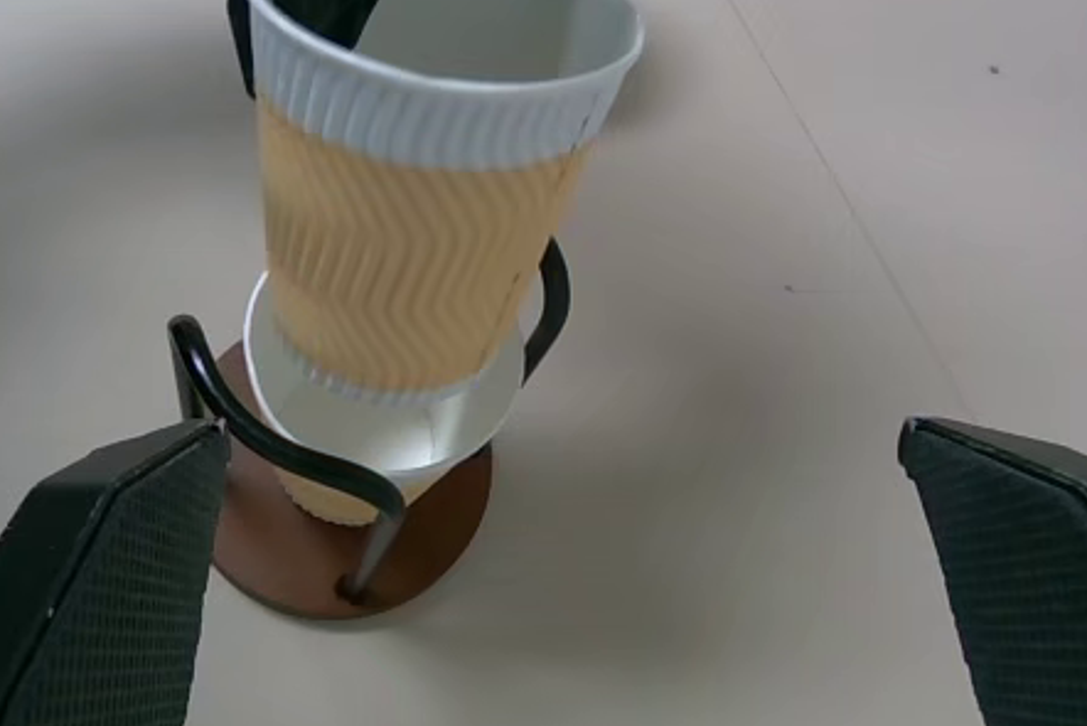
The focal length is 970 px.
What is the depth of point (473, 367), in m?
0.215
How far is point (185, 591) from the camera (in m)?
0.090
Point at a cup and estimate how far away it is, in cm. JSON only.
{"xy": [426, 146], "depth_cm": 15.5}
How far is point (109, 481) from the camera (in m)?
0.077
